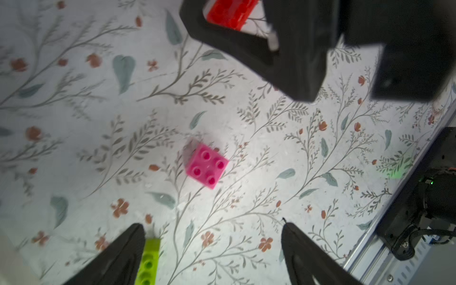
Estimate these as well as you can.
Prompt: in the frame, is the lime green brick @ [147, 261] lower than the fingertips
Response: yes

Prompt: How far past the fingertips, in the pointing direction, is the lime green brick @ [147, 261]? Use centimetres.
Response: 1.9

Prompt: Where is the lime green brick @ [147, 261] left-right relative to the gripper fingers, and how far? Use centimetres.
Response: 6.1 left

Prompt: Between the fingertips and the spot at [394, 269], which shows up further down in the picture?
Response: the spot at [394, 269]

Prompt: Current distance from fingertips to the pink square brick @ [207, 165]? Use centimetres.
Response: 6.6

